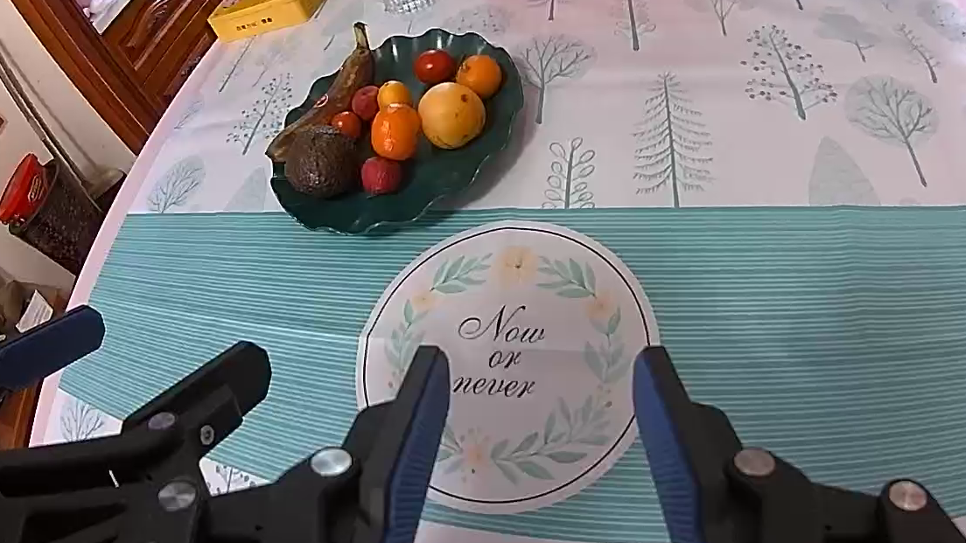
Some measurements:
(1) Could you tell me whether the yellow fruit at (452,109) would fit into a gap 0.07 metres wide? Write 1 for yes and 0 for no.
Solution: 1
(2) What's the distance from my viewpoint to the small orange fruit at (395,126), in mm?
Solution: 402
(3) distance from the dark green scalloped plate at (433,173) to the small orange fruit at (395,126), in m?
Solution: 0.051
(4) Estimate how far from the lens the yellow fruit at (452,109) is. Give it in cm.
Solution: 40.9
